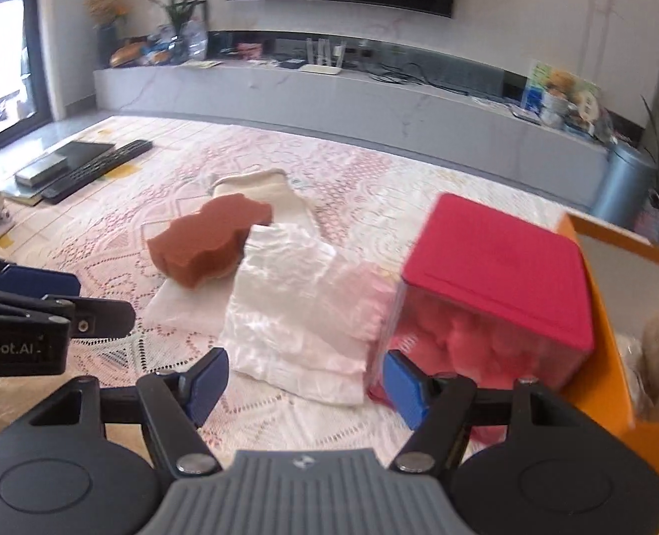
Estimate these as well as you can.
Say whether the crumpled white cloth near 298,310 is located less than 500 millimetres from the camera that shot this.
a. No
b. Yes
b

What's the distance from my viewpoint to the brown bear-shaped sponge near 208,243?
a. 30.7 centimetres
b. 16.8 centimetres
a

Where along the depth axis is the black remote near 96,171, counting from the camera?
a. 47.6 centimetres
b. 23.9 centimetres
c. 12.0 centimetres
a

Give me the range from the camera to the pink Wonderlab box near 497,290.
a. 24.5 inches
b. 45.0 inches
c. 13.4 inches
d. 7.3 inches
d

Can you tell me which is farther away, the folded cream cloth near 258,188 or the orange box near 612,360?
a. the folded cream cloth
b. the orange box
a

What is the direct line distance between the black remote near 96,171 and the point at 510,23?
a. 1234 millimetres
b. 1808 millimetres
b

